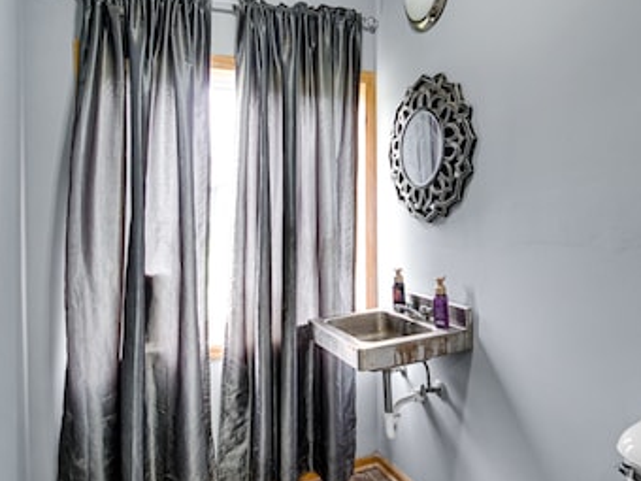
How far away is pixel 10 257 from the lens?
7.12ft

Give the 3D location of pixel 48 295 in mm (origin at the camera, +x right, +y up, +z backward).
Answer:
(-1059, -216, -2536)

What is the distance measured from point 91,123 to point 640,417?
222cm

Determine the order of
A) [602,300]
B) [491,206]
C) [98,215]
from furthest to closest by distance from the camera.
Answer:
[98,215] > [491,206] > [602,300]

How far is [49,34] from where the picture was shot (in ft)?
8.16

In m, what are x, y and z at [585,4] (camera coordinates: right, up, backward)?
(0.77, 0.69, -1.54)

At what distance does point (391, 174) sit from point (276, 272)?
69 cm

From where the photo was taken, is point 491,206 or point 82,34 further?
point 82,34

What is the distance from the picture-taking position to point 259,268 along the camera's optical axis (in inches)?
104

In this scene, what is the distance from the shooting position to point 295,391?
8.78 feet

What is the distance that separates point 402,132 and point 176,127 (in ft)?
3.12

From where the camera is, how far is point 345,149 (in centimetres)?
274

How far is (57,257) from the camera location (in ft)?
8.32

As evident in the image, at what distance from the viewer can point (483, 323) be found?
2.06 m

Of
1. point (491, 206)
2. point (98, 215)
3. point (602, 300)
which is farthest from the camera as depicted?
point (98, 215)

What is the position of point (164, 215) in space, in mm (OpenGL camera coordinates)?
(-623, 104, -2537)

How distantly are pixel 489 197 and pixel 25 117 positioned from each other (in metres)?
1.84

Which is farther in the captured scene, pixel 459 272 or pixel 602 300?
pixel 459 272

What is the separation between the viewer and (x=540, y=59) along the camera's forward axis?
1.72 metres

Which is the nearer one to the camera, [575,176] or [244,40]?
[575,176]

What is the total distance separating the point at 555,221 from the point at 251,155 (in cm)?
142

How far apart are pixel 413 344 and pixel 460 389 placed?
325mm

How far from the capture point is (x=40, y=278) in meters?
2.52
